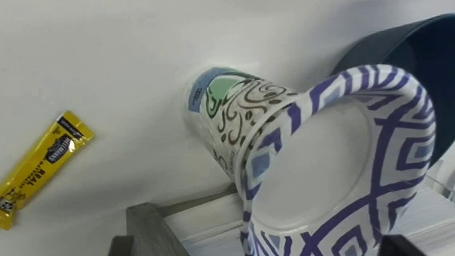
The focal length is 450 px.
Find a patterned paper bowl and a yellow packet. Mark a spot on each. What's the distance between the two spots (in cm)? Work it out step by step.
Patterned paper bowl: at (308, 232), depth: about 32.9 cm
Yellow packet: at (67, 135), depth: about 34.8 cm
Gap across the image: about 19.4 cm
Depth gap = 34.8 - 32.9 = 1.9 cm
Total distance = sqrt(gap across the image^2 + depth gap^2) = sqrt(19.4^2 + 1.9^2) = 19.5 cm
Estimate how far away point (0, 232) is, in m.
0.370
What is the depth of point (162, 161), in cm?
40.2
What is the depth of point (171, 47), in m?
0.348
